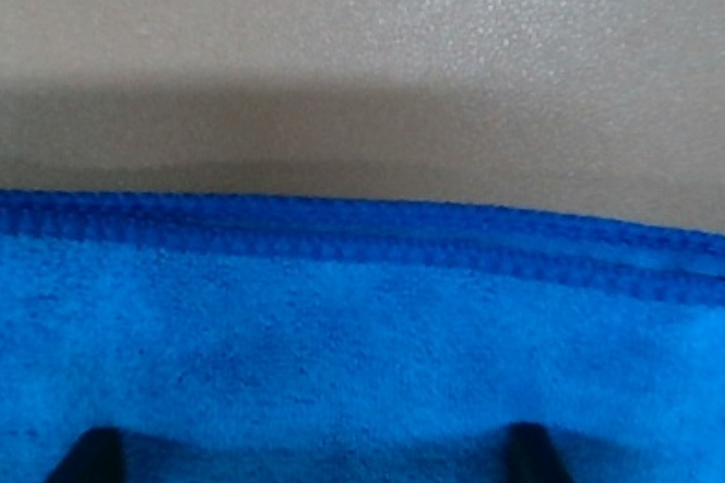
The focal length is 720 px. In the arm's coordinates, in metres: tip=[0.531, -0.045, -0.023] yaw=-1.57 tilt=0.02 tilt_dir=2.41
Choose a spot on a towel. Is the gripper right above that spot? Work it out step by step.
Towel: pixel (311, 367)
Spot straight below the gripper: (316, 446)
Gap right in the image ≈ 0.001 m
Gap up in the image ≈ 0.028 m
Image right, in the arm's axes = (cos(yaw), sin(yaw)) = (cos(-1.57), sin(-1.57)) = (0.001, -1.000)
Image up, in the arm's axes = (-sin(yaw), cos(yaw)) = (1.000, 0.001)
Move = gap right × image right + gap up × image up = 0.001 × (0.001, -1.000) + 0.028 × (1.000, 0.001) = (0.028, -0.001) m
Target = tip + move = (0.531, -0.045) + (0.028, -0.001) = (0.559, -0.046) m
Length of the move = √(0.028² + (-0.001)²) = 0.028 m
Lined up (within 0.02 m)? 0.028 ≥ 0.02, so no
